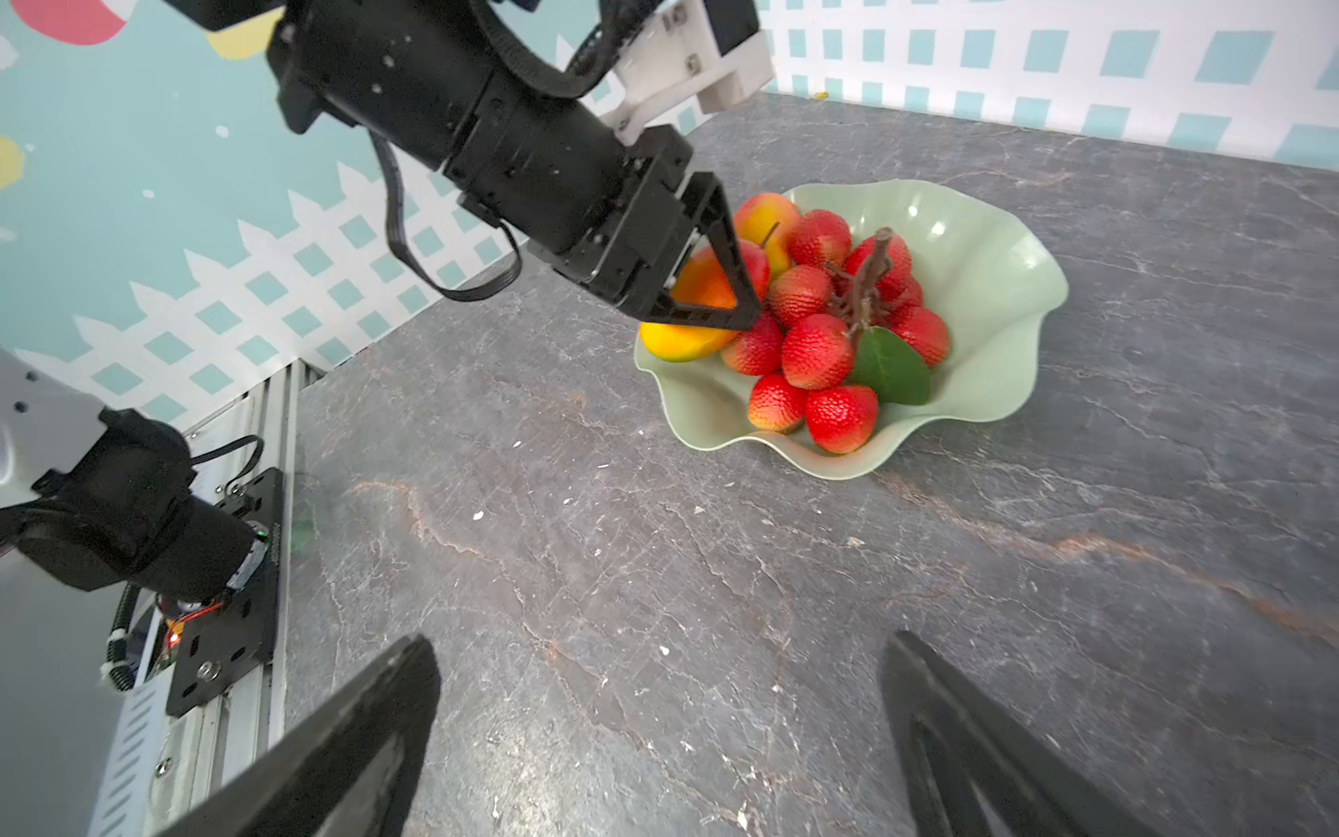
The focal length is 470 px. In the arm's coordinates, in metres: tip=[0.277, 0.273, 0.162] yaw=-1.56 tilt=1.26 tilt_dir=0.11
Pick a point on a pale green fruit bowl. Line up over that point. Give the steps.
Pale green fruit bowl: pixel (999, 304)
Going straight down, the gripper lands at: (764, 783)
Offset right in the picture ≈ 0.166 m
Offset up in the picture ≈ 0.180 m
Picture right, in the arm's axes = (cos(yaw), sin(yaw)) = (cos(-1.56), sin(-1.56)) = (0.011, -1.000)
Picture up, in the arm's axes = (-sin(yaw), cos(yaw)) = (1.000, 0.011)
Move = offset right · picture right + offset up · picture up = 0.166 · (0.011, -1.000) + 0.180 · (1.000, 0.011) = (0.182, -0.164) m
Goal = tip + move = (0.277, 0.273) + (0.182, -0.164) = (0.459, 0.109) m
Distance to move = √(0.182² + (-0.164)²) = 0.245 m
Lined up to begin with (within 0.02 m)? 0.245 ≥ 0.02, so no
